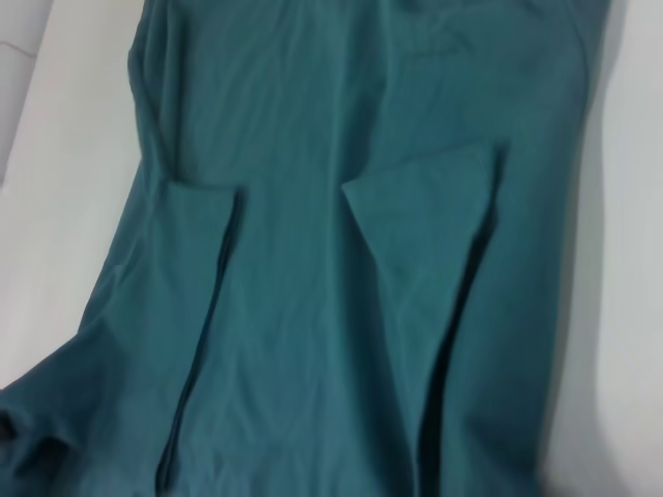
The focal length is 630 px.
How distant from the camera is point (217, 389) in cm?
35.8

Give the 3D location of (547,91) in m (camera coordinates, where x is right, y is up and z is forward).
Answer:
(0.083, 0.063, 0.250)

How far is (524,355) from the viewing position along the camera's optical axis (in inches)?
9.29

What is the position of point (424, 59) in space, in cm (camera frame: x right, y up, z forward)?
(4.2, 9.4, 30.8)

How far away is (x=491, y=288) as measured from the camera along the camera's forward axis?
0.249 meters

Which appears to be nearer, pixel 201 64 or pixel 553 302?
pixel 553 302

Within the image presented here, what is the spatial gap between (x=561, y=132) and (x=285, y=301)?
16.6 cm

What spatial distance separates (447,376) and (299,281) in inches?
4.40

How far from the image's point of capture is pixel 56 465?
45.5cm

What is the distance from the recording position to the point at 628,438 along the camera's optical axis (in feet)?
0.702

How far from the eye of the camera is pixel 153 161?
0.475 meters

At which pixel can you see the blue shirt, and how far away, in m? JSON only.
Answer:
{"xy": [342, 260], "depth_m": 0.310}

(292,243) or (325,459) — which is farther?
(292,243)

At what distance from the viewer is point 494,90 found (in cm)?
27.0

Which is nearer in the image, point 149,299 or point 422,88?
point 422,88

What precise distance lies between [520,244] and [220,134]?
267 mm

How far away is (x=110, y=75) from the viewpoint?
0.672m

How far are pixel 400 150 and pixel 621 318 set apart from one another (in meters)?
0.129
